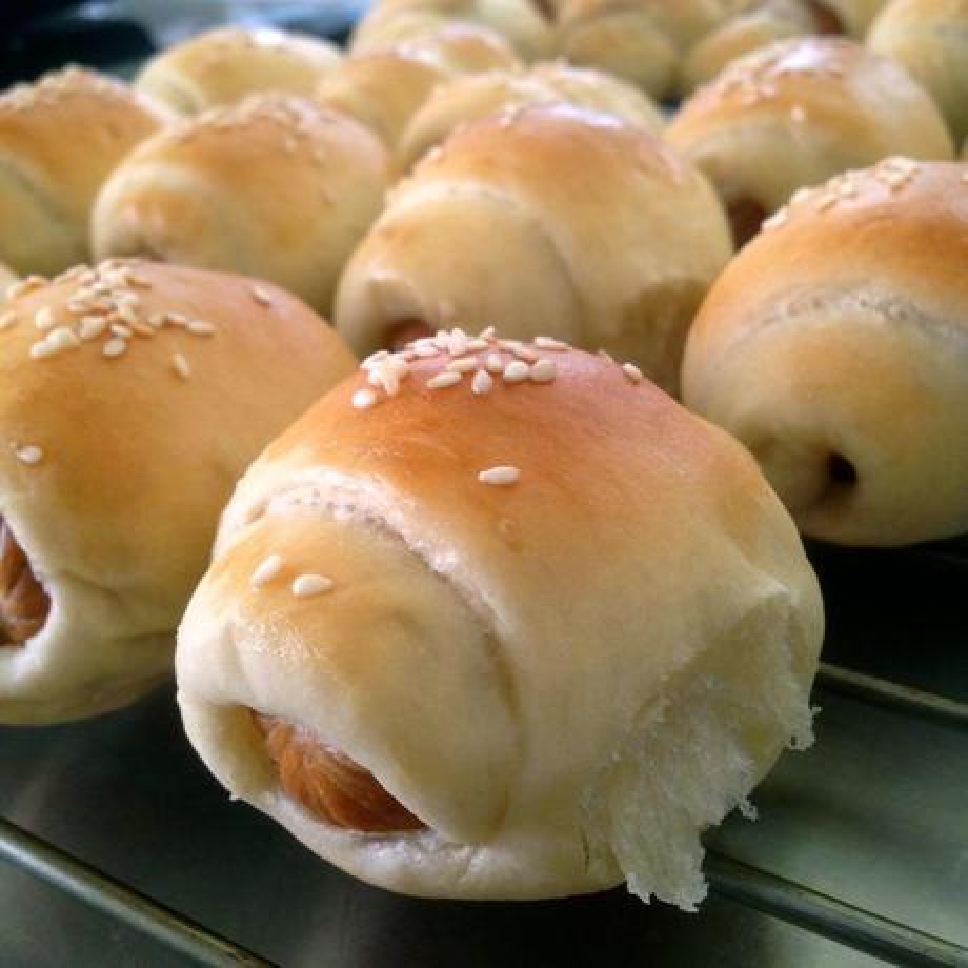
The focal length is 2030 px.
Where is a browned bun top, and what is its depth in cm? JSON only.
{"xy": [249, 194], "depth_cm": 39.2}
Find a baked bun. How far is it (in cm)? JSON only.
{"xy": [499, 628], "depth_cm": 24.1}
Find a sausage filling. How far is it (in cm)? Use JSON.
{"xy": [331, 781], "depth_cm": 24.9}
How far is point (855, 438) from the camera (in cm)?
29.9
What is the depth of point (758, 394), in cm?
30.9
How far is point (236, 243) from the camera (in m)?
0.390
